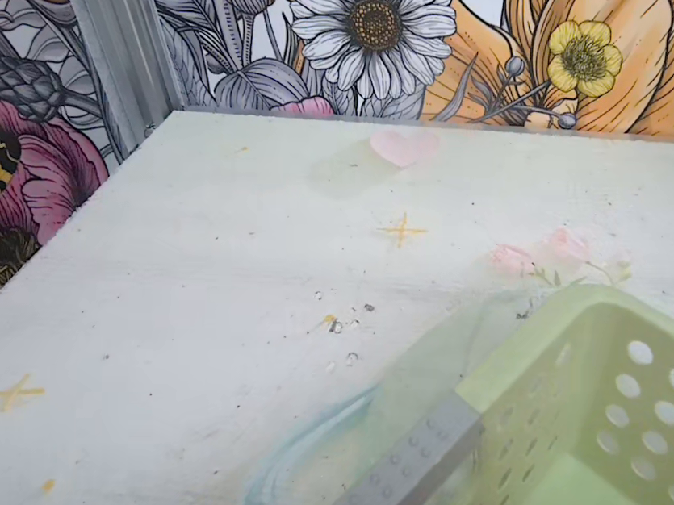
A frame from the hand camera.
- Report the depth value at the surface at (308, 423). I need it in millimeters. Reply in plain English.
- Maybe 253 millimetres.
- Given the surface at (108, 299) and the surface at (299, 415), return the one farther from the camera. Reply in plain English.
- The surface at (108, 299) is more distant.
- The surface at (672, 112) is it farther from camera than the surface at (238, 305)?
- Yep.
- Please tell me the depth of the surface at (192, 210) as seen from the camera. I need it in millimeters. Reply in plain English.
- 383 millimetres or so.
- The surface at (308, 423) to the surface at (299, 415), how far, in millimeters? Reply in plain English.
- Estimated: 6 millimetres.
